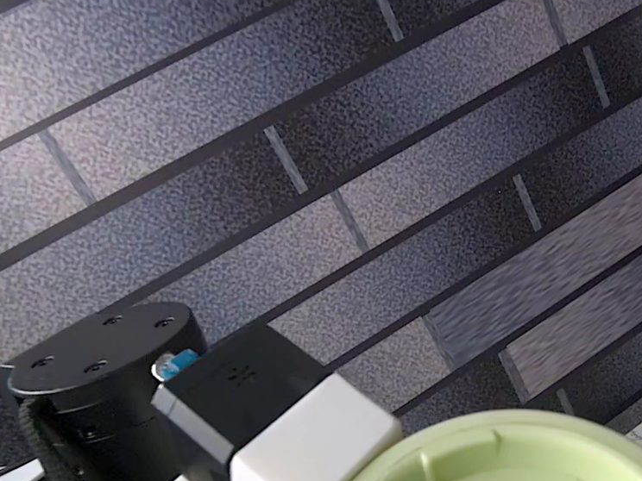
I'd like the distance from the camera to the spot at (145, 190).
I'd say 0.674 m.

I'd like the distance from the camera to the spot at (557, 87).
I'd say 0.705 m.

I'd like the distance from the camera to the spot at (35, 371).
I'd say 0.216 m.

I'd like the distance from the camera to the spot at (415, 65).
I'd say 0.689 m.

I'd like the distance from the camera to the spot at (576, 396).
I'd say 0.728 m.

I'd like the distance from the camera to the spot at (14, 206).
I'd say 0.666 m.

